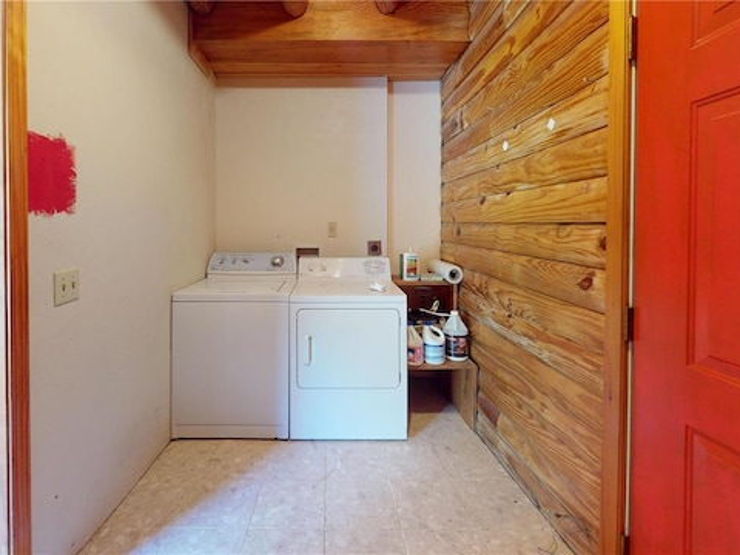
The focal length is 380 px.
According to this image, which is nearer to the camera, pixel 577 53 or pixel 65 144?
pixel 65 144

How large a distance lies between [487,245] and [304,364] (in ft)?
3.87

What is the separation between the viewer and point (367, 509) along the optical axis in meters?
1.58

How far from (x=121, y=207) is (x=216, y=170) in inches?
54.4

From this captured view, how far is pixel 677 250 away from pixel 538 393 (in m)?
0.80

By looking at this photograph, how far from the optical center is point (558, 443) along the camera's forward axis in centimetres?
151

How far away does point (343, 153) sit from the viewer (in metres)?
2.85

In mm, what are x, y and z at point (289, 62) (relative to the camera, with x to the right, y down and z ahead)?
(-559, -1446, 2499)

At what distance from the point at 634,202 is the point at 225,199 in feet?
8.12

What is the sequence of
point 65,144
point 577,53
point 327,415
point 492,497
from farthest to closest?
point 327,415
point 492,497
point 577,53
point 65,144

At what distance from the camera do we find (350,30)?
224 centimetres

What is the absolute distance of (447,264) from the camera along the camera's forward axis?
104 inches

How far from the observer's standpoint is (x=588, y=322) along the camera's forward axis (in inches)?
52.9

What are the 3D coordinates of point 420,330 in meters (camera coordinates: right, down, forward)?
(0.31, 0.35, 2.54)

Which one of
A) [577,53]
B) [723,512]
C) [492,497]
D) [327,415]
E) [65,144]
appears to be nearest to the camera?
[723,512]

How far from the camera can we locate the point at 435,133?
296cm

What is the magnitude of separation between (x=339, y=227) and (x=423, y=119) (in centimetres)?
104

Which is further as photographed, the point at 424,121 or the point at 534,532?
the point at 424,121

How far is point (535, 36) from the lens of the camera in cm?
163

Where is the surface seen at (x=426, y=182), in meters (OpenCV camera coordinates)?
(0.41, -0.73, 2.99)

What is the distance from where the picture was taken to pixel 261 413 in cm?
204

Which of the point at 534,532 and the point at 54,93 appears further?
the point at 534,532

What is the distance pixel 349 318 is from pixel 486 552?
113cm
